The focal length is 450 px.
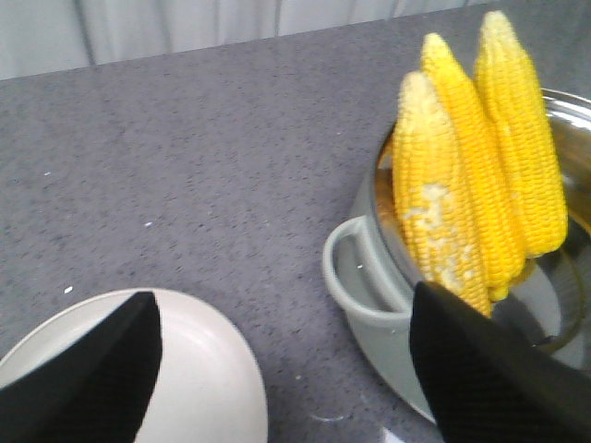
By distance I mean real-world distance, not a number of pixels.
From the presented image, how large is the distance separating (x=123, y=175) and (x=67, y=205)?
5.8cm

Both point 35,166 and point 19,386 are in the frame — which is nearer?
point 19,386

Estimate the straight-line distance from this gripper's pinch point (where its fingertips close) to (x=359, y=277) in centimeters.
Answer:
19.0

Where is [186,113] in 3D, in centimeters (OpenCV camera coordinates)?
(-10.9, -10.1, 52.6)

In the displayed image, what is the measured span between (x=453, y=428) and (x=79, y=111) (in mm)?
518

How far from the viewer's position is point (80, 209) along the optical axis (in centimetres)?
43.6

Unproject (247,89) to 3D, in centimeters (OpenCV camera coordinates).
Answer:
(-4.2, -13.8, 55.9)

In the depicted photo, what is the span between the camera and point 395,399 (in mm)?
347

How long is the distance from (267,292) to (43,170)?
0.259m

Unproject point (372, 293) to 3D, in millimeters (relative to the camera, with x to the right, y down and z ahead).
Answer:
(57, 58, 288)

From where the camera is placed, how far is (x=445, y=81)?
314 millimetres

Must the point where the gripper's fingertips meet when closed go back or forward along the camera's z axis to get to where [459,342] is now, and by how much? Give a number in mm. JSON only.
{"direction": "back", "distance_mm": 29}

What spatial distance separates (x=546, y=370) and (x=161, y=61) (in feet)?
1.904

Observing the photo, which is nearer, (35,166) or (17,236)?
(17,236)

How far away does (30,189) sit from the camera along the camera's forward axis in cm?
44.7

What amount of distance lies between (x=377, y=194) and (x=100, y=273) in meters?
0.247

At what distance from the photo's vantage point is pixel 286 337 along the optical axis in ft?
1.218

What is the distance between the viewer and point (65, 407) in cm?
6.9

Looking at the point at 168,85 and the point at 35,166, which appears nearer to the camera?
the point at 35,166

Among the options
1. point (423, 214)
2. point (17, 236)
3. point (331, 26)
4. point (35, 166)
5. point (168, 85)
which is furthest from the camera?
point (331, 26)

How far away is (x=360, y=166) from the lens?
0.488m

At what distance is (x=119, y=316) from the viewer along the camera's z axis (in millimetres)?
100

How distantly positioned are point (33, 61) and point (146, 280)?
0.324 metres

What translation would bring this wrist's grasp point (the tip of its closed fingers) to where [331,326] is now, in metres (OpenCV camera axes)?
(0.041, 0.073, 0.259)

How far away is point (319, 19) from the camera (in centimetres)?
63.2

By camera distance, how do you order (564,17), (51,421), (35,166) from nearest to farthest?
(51,421) → (35,166) → (564,17)

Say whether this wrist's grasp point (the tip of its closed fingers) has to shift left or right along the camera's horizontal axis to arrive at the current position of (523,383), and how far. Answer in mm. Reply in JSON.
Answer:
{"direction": "right", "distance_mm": 38}
